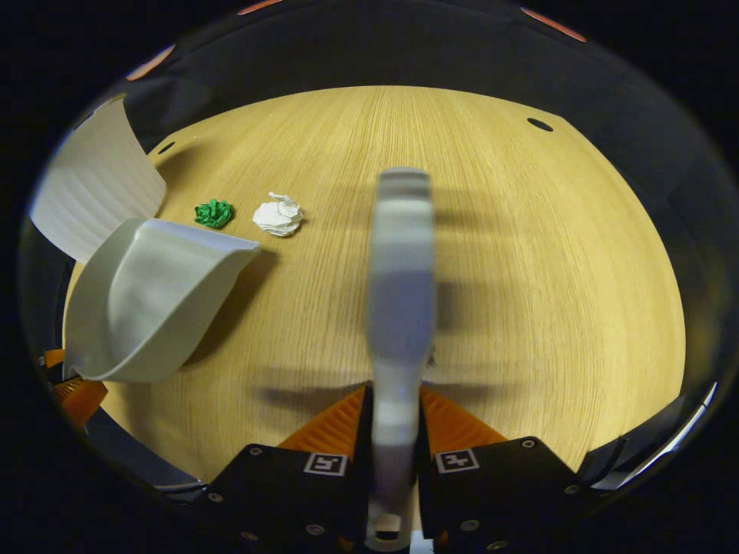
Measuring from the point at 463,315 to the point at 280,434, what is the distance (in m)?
0.154

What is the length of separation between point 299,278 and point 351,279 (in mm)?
38

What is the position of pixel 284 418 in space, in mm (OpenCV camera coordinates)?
(-58, 105, 130)

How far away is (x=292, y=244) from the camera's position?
18.4 centimetres

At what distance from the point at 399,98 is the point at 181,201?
364 millimetres

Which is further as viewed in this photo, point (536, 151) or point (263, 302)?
point (536, 151)

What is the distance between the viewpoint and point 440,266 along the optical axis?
0.548 feet

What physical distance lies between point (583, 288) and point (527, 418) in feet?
0.416

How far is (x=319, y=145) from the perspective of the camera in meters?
0.239

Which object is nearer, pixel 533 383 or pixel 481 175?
pixel 533 383

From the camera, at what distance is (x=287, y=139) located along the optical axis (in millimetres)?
253

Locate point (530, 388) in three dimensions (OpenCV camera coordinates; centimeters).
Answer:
(10.7, 8.5, 12.3)

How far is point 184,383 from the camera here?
0.141m

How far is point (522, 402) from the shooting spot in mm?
120

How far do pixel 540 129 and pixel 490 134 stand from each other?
13.9 centimetres

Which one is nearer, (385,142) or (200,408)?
(200,408)

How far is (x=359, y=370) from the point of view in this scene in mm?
142

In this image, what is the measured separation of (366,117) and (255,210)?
0.208 meters

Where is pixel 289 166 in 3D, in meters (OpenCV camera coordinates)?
(-0.086, -0.132, 0.226)

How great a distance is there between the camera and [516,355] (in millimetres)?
135

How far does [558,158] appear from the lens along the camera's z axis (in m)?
0.224
